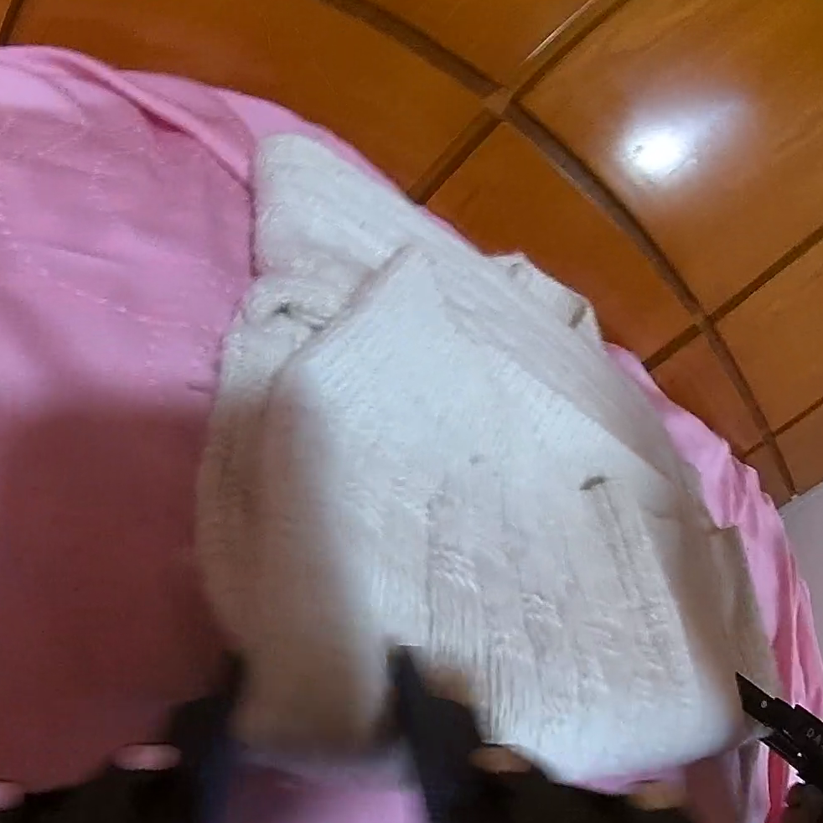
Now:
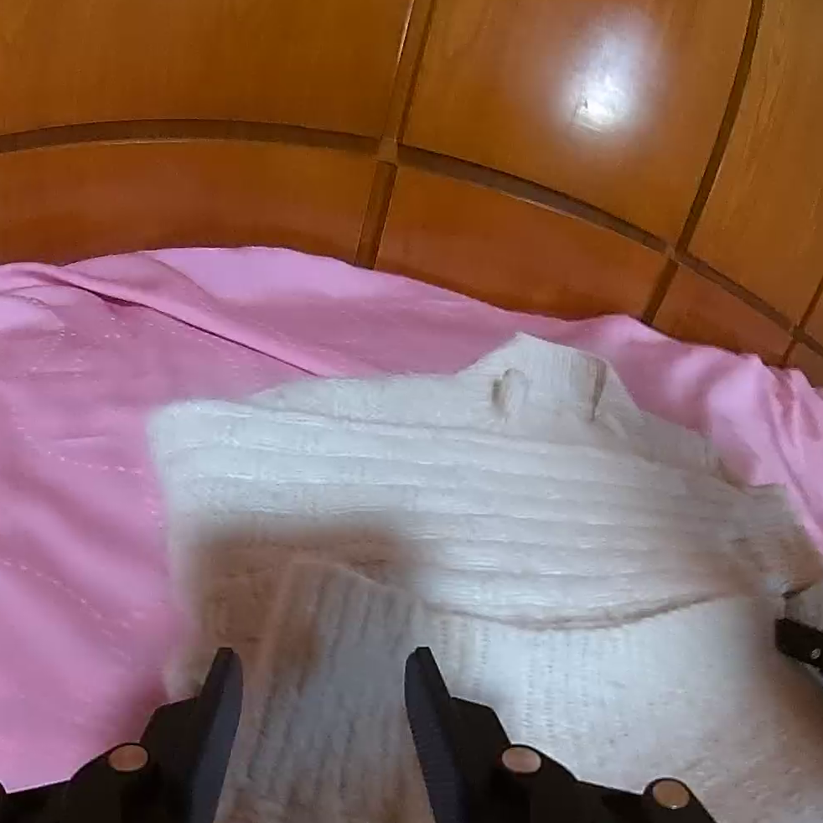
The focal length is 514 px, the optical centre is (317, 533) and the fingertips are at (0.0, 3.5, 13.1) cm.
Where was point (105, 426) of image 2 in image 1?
[116, 250]
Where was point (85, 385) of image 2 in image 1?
[101, 192]
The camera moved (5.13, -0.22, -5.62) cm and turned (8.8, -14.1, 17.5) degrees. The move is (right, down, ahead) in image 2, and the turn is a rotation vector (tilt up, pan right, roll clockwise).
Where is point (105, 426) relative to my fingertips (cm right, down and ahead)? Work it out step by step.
Match in image 1: (116, 250)
Lens distortion: too large to triangulate
Estimated depth ≈ 24.6 cm
Right of the camera ≈ -11.0 cm
Down from the camera ≈ -5.6 cm
From the fingertips = (right, down, depth) − fingertips = (-11.0, -5.6, 24.6) − (0.0, 3.5, 13.1) = (-11.0, -9.1, 11.5) cm
Between the fingers? no
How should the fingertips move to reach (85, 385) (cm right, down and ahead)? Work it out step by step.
Match in image 1: (101, 192)
Lens distortion: too large to triangulate
Estimated depth ≈ 26.4 cm
Right of the camera ≈ -13.3 cm
Down from the camera ≈ -8.5 cm
From the fingertips = (right, down, depth) − fingertips = (-13.3, -8.5, 26.4) − (0.0, 3.5, 13.1) = (-13.3, -12.0, 13.3) cm
Between the fingers? no
